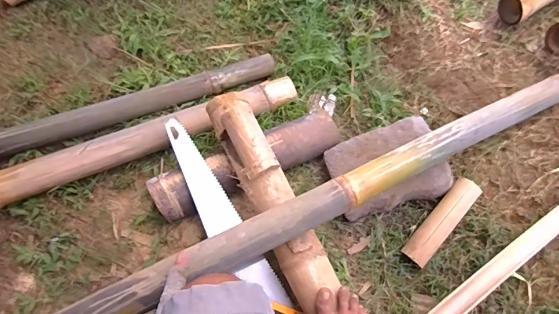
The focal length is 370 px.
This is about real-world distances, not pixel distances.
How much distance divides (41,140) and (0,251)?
0.262 m

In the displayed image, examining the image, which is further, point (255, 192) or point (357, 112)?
point (357, 112)

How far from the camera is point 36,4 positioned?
1.215m

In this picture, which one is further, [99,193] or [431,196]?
[99,193]

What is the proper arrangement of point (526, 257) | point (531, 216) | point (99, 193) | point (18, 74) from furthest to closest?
1. point (18, 74)
2. point (99, 193)
3. point (531, 216)
4. point (526, 257)

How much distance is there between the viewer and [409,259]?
0.776 metres

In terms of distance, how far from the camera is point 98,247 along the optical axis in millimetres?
852

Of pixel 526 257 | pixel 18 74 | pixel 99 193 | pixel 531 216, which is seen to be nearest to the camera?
pixel 526 257

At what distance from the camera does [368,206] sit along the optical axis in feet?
2.692

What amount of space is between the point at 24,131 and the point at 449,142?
95.1 cm

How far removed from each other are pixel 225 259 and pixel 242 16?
0.818m

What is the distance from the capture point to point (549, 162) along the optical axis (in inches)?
31.06

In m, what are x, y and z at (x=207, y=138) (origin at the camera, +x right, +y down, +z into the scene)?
(-0.168, -0.041, 0.923)

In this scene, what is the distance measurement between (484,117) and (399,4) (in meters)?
0.493

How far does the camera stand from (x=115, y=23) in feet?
3.807

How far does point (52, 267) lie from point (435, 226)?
0.832 m

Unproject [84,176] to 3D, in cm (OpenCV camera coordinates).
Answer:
(-43.9, 4.7, 89.8)

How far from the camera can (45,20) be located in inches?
46.64

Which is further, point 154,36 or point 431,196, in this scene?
point 154,36

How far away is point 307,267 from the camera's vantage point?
2.235 ft

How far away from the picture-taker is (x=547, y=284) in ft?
2.279

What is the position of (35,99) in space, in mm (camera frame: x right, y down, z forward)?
(-631, -146, 1062)

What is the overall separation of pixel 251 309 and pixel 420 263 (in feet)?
1.781
